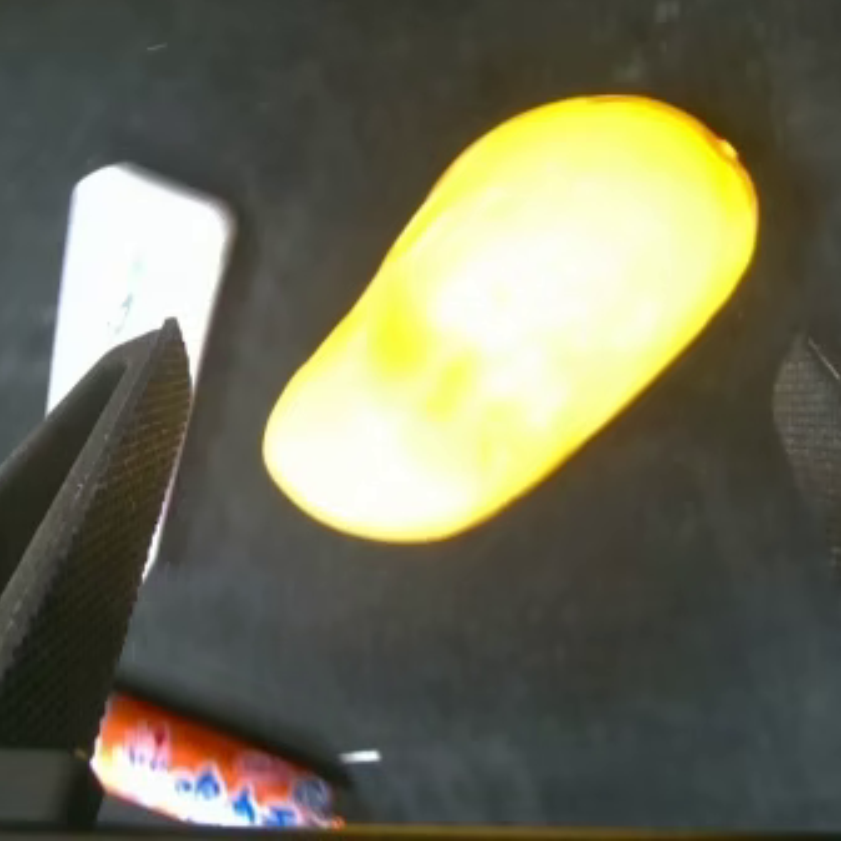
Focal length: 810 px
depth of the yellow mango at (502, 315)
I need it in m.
Close to 0.148 metres.
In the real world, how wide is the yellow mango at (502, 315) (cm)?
5.4 centimetres wide.
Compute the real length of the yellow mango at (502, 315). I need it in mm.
Approximately 116 millimetres.
